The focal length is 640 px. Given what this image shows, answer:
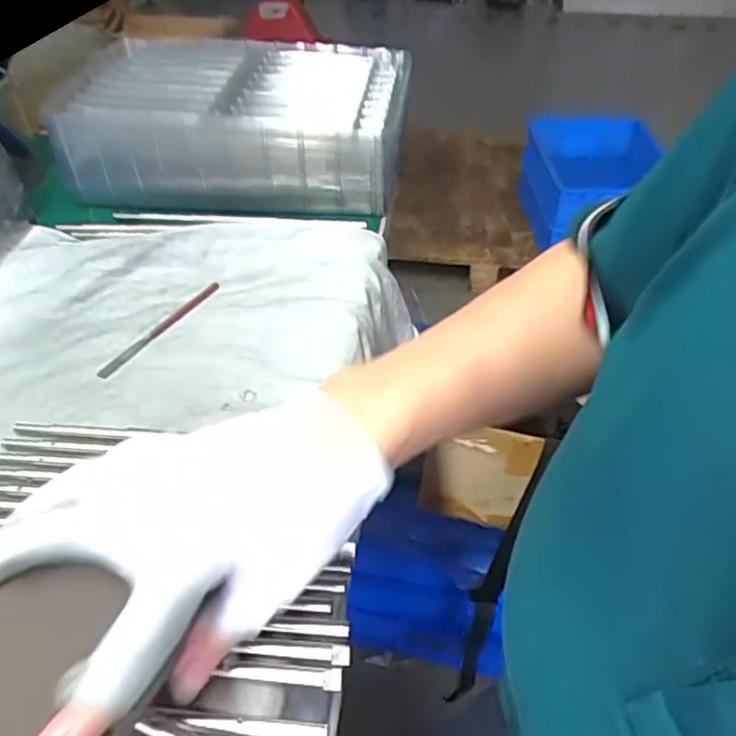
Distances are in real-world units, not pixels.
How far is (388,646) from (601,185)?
1188 mm

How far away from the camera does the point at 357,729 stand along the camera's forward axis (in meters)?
0.890

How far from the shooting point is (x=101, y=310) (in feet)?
1.481

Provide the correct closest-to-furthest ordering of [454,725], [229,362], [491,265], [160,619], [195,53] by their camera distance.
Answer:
[160,619]
[229,362]
[195,53]
[454,725]
[491,265]

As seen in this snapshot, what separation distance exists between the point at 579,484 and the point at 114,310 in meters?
0.350

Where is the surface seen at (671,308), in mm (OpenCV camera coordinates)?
(102, -20, 216)

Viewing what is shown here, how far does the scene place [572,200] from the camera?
1.562 meters

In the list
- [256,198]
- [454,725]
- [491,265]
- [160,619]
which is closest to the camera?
[160,619]

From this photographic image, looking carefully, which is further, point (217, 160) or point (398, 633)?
point (398, 633)

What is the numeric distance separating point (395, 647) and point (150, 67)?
0.820m

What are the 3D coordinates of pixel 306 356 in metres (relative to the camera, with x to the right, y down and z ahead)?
(-0.039, -0.007, 0.409)

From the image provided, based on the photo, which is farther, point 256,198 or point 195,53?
point 195,53

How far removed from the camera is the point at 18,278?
0.472 metres

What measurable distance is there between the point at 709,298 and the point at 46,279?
0.429 metres

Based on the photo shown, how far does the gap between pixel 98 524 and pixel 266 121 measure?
0.364 metres

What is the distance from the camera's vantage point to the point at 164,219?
1.758ft

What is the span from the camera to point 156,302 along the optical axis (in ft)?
1.508

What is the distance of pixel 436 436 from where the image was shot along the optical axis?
285 millimetres

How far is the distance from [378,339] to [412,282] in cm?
129.9

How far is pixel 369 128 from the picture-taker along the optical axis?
0.511 metres

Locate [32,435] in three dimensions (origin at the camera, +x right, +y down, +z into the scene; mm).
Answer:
(-194, 39, 372)

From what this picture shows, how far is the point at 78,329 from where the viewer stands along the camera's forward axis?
44.0 centimetres

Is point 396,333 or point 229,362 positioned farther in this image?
point 396,333
